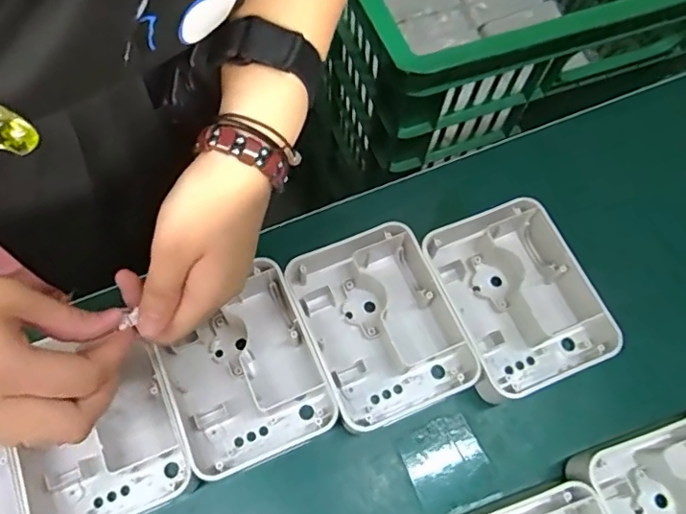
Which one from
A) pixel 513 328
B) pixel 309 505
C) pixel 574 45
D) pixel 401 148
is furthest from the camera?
pixel 401 148

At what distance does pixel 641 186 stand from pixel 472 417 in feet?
1.055

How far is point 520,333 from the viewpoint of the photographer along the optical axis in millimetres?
406

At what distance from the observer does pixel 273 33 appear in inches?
11.16

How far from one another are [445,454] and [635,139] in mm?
378

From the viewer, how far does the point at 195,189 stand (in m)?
0.271

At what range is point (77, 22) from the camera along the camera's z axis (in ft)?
0.657

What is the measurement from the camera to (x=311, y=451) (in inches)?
15.02

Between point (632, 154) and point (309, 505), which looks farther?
point (632, 154)

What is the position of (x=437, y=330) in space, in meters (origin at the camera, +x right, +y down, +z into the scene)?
(0.069, 0.054, 0.409)

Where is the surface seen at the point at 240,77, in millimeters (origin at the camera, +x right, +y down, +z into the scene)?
(-55, -96, 293)

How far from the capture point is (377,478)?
373 mm

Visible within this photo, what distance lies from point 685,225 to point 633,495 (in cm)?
28.1

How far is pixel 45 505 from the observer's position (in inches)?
13.94

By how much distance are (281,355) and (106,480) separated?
14.1 centimetres

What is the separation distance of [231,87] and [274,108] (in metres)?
0.026

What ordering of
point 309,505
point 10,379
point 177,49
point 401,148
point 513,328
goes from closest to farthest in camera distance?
point 10,379
point 177,49
point 309,505
point 513,328
point 401,148

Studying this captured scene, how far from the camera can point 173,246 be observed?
0.885 feet

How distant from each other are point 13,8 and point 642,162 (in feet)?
1.805

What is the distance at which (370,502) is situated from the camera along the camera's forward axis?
1.205 feet

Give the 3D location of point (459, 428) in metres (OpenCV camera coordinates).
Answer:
(0.080, 0.118, 0.383)

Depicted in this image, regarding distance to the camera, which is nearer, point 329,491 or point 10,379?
point 10,379

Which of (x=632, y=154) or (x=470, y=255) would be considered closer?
(x=470, y=255)
